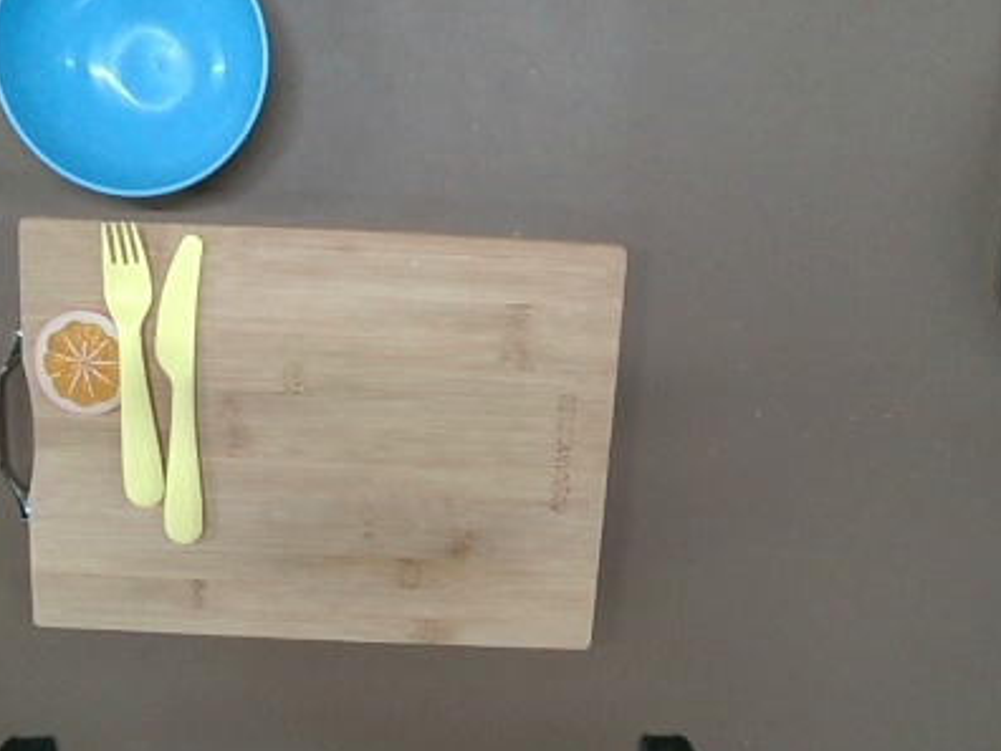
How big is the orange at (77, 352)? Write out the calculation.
True size ≈ 5.6 cm
Opposite edges: (77, 312), (77, 413)
Size in the image = 413 − 312 = 101 px
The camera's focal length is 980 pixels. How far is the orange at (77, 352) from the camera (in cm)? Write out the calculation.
Distance from the camera = focal length × true size ÷ size in the image = 980 × 5.6 ÷ 101 = 54.3 cm
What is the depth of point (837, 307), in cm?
55.5
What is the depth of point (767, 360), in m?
0.56
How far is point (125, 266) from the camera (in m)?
0.53
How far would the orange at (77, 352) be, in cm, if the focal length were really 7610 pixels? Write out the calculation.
Distance from the camera = focal length × true size ÷ size in the image = 7610 × 5.6 ÷ 101 = 421.9 cm
